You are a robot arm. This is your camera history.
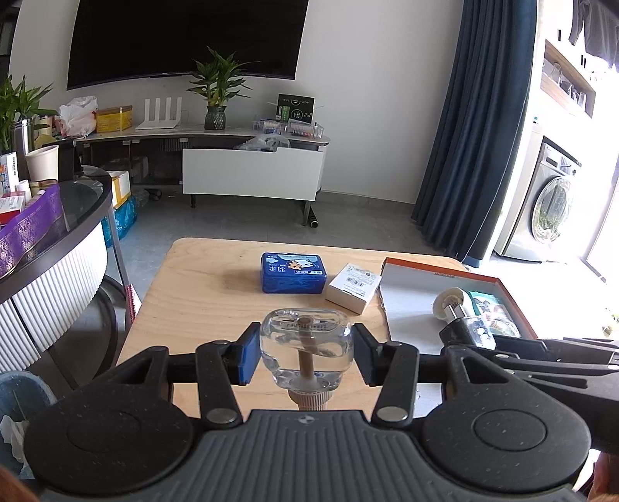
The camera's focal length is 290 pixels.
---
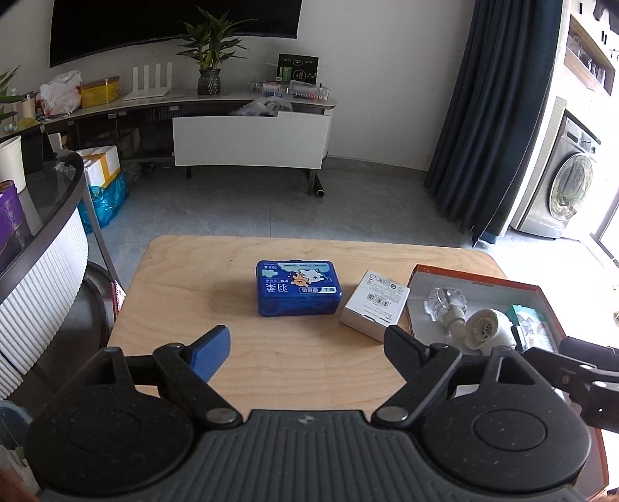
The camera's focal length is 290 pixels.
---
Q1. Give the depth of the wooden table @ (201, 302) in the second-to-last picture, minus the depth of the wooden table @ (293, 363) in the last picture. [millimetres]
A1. 91 millimeters.

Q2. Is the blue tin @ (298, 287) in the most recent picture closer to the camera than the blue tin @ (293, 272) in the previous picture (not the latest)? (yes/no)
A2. Yes.

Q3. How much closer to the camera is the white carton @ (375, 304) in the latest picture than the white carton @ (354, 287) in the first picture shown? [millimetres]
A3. 87 millimeters.

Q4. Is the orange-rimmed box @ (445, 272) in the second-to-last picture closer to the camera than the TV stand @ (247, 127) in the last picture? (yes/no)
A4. Yes.

